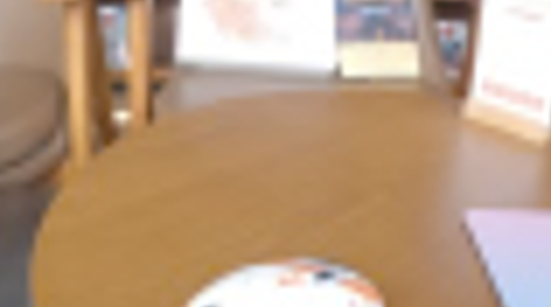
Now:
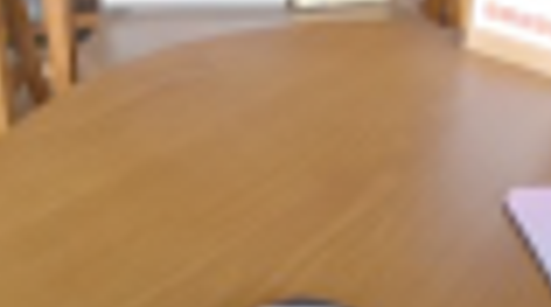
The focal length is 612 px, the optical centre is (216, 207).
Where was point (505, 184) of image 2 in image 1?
[466, 206]
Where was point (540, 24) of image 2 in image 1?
[524, 98]
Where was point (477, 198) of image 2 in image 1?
[444, 215]
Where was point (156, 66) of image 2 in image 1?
[224, 111]
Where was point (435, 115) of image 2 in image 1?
[427, 160]
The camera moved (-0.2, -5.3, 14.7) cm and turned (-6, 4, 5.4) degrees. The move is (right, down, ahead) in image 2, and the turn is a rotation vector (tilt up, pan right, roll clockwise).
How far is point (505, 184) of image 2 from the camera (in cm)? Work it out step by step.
Match in image 1: (466, 206)
Lens distortion: too large to triangulate
Depth by eye ≈ 33.0 cm
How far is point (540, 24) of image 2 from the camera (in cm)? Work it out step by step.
Match in image 1: (524, 98)
Lens distortion: too large to triangulate
Depth by eye ≈ 45.4 cm
